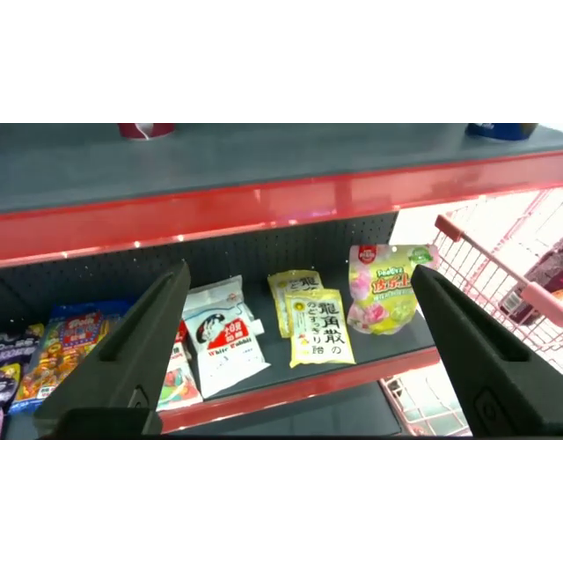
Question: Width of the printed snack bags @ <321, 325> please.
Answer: Around 4.9 inches, I'd say.

